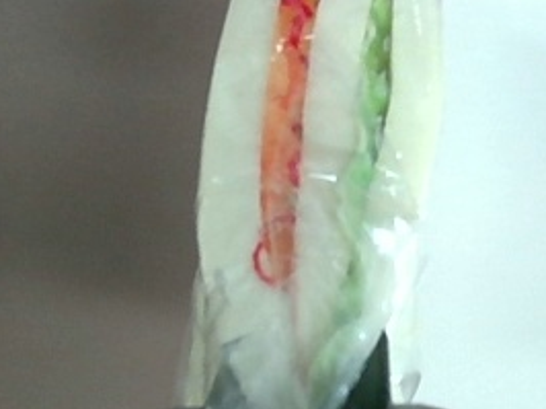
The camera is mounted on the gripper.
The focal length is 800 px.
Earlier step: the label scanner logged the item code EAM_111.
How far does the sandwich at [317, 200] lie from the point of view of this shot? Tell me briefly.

Somewhere near 13.7 cm.

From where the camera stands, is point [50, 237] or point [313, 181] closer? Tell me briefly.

I'd say point [313, 181].

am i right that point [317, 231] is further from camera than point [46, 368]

No.

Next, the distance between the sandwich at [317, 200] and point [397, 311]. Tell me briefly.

I'd say 2.3 cm.

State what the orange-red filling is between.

The orange-red filling is between two pale slices that look like bread.

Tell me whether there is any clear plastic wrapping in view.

Yes, there is clear plastic wrapping in view.

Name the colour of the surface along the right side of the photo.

White, slightly bluish

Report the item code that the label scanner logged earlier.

The label scanner logged the item code EAM_111.

